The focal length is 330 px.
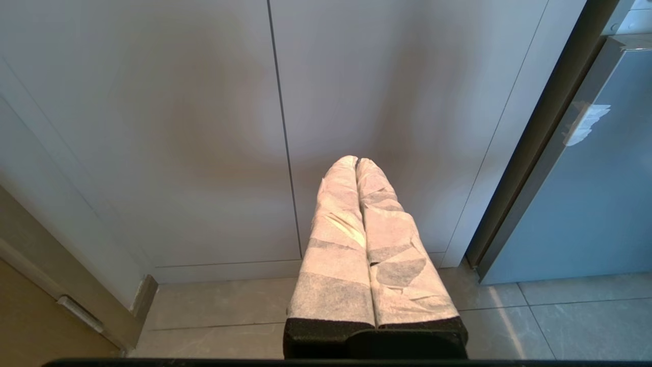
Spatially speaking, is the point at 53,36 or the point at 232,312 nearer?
the point at 53,36

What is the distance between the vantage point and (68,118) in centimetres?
65.1

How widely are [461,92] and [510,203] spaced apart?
392 mm

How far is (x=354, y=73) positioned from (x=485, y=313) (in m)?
0.873

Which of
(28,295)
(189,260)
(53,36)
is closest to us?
(53,36)

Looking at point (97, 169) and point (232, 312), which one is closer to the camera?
point (97, 169)

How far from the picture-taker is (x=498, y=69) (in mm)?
647

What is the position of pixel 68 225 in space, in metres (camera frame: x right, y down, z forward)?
(-0.563, 0.090, 0.740)

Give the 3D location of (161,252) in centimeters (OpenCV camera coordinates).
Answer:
(-47.8, 20.1, 99.1)

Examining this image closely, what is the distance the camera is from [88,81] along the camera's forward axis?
1.982 feet

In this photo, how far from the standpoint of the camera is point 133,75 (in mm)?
605

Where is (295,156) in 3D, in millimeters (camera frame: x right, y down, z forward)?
(-65, -65, 772)

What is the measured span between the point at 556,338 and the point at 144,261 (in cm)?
126.2

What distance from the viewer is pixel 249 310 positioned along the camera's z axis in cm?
107.7

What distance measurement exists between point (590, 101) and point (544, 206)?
0.970ft

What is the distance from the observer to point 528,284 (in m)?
1.112

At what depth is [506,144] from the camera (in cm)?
78.8

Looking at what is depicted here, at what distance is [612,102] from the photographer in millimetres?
615

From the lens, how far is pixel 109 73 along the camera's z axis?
0.597 m

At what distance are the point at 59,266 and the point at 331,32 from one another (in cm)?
73.4

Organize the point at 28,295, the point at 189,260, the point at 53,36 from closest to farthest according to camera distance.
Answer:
the point at 53,36 → the point at 28,295 → the point at 189,260

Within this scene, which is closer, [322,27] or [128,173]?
[322,27]

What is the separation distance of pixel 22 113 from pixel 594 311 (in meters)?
1.574
